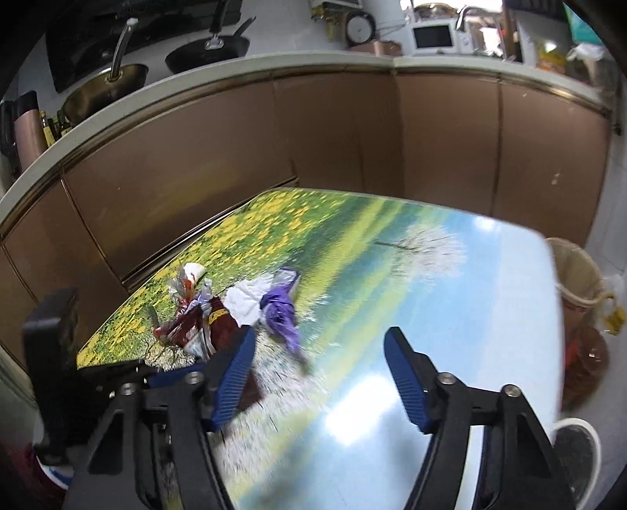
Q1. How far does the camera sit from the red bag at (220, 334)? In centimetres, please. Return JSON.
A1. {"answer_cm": 19.3}

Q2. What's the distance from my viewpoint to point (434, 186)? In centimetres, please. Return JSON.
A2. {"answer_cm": 96.2}

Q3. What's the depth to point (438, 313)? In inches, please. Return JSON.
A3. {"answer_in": 8.4}

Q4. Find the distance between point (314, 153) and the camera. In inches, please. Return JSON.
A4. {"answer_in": 27.2}

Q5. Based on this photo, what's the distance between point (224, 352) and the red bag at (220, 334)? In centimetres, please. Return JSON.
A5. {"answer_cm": 11.4}

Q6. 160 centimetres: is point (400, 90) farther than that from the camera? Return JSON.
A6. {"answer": false}

